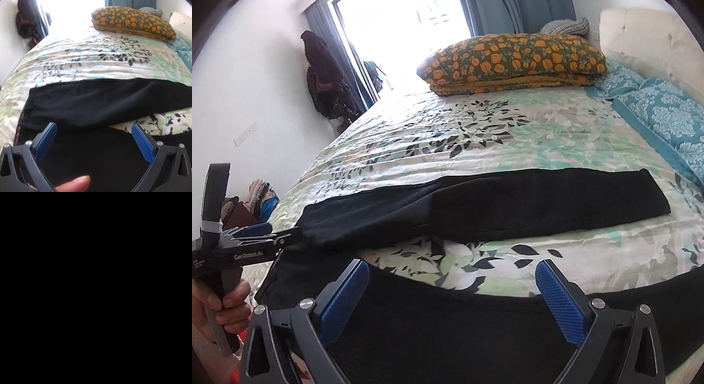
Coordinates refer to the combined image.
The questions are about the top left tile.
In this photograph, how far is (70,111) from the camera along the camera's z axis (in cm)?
24.1

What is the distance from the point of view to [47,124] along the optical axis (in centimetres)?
22.0

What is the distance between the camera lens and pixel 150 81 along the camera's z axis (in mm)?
347

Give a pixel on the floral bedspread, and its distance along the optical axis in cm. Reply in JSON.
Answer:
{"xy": [94, 59], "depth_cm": 44.1}

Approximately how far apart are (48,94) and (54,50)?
0.420m

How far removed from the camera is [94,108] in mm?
247

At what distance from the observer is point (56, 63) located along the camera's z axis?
0.442 metres

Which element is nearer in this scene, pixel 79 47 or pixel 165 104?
pixel 165 104

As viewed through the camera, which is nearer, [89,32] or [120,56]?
[120,56]

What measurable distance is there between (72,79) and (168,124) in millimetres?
406

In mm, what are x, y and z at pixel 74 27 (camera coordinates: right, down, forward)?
(-275, -892, 926)

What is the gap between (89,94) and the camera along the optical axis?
0.982 ft

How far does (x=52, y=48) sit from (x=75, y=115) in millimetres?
613

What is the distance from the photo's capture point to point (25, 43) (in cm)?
156.0

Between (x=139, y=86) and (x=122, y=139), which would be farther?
(x=139, y=86)

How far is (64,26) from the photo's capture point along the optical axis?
42.94 inches

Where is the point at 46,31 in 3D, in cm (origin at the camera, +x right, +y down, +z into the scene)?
(-138.7, -185.5, 184.2)

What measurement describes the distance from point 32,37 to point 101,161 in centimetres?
261.3
